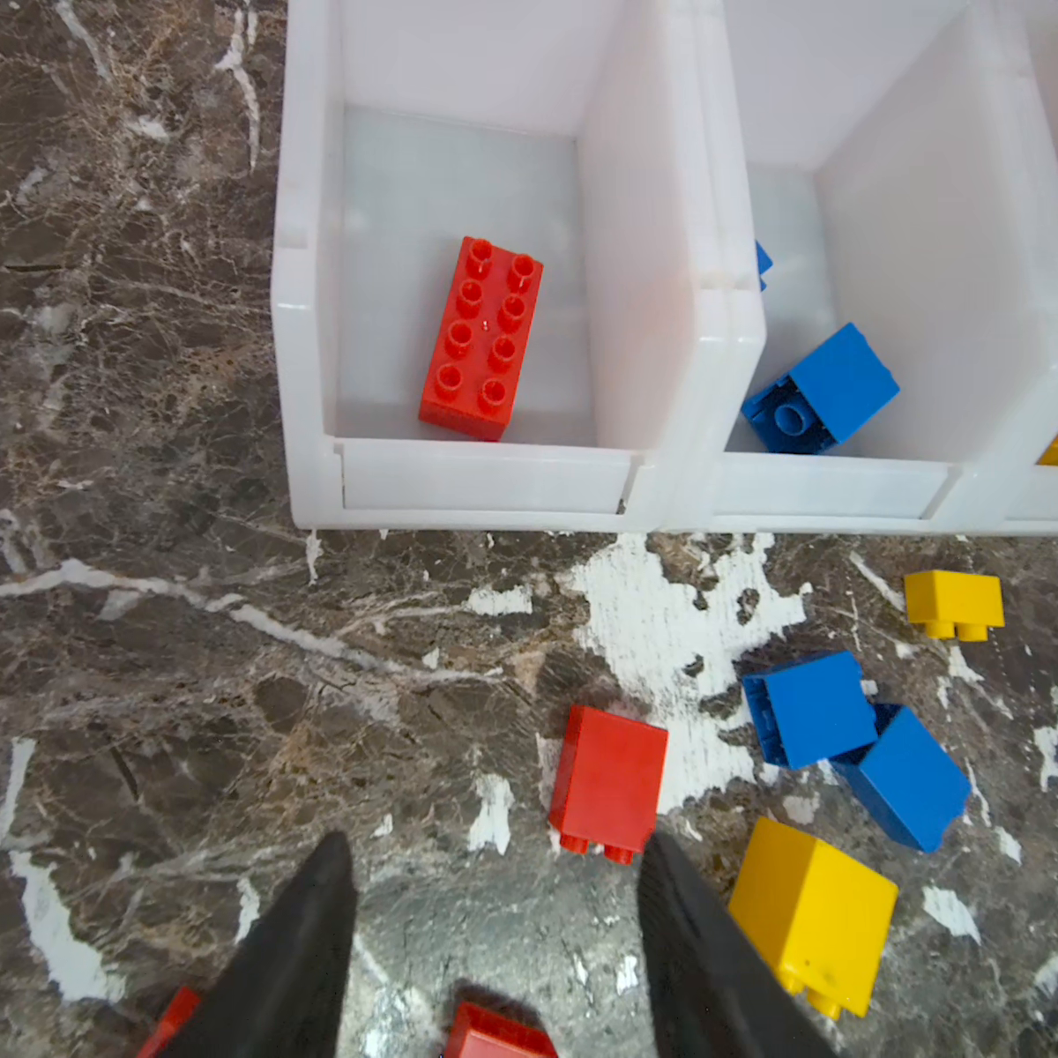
Which thirds line would the blue brick at 811,714 have to cross the centre of the frame to reach: left or right? -> left
Sliding the blue brick at 811,714 straight sideways out of the frame, which way is the longer trip, right or left? -> left
